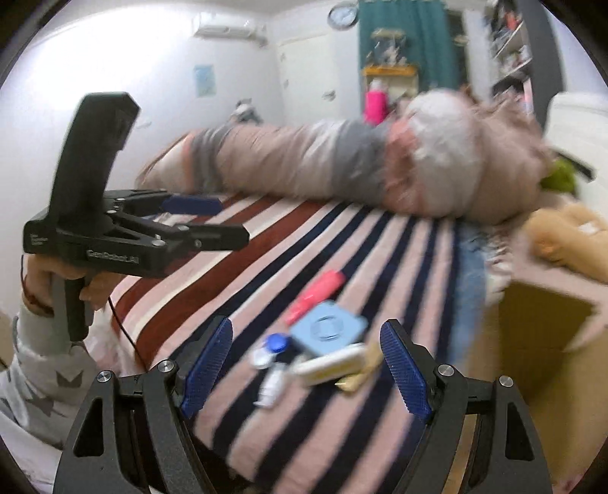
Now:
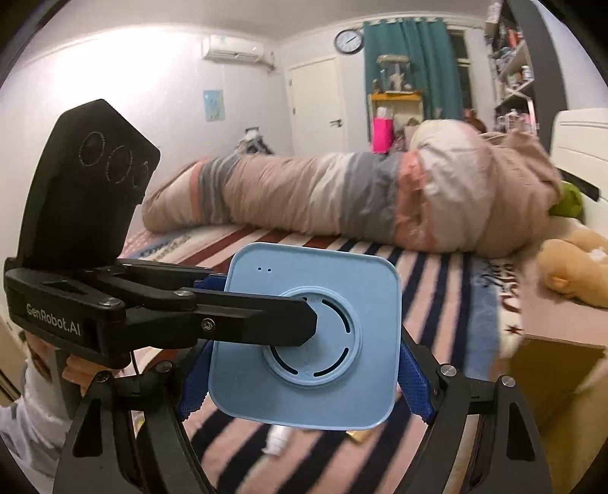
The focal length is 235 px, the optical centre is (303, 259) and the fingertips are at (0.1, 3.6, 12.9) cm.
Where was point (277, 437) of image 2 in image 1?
[271, 388]
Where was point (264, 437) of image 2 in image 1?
[258, 389]
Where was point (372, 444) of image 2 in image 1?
[364, 395]
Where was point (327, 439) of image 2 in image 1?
[320, 389]
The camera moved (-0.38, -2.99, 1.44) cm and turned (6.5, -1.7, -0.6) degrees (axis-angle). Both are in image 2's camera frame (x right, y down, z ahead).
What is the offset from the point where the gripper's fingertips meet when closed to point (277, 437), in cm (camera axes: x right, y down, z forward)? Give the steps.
In image 1: (271, 388)
Lens distortion: too large to triangulate
Depth ≈ 22.9 cm
Right of the camera ≈ -3.2 cm
Down from the camera ≈ 22.2 cm
Offset = (right, down, depth) - fingertips = (-3.2, 22.2, 22.9) - (0.1, 3.6, 12.9) = (-3.3, 18.6, 10.0) cm
If I closed now, would that point be between the fingertips? no
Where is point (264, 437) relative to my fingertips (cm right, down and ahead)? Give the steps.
In image 1: (258, 389)
Lens distortion: too large to triangulate
Depth ≈ 23.2 cm
Right of the camera ≈ -4.9 cm
Down from the camera ≈ 22.7 cm
Offset = (right, down, depth) - fingertips = (-4.9, 22.7, 23.2) - (0.1, 3.6, 12.9) = (-5.0, 19.1, 10.3) cm
If I closed now, would that point be between the fingertips? no
